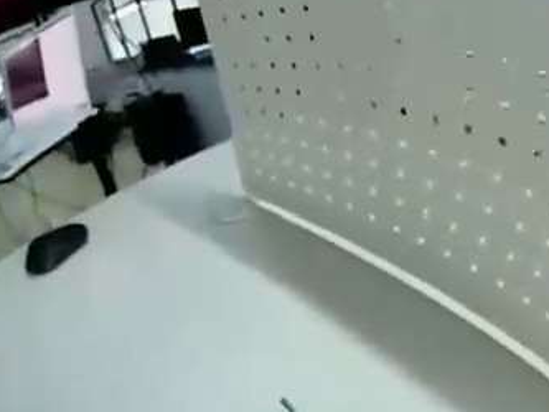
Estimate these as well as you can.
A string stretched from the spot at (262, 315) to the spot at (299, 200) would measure 14.3 centimeters.
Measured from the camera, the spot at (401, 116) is 24.7 centimeters away.
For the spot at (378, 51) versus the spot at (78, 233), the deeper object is the spot at (78, 233).
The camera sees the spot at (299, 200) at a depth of 38.2 centimeters.
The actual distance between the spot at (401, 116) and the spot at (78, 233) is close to 40.4 centimeters.
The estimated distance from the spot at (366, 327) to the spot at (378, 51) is 21.0 centimeters.
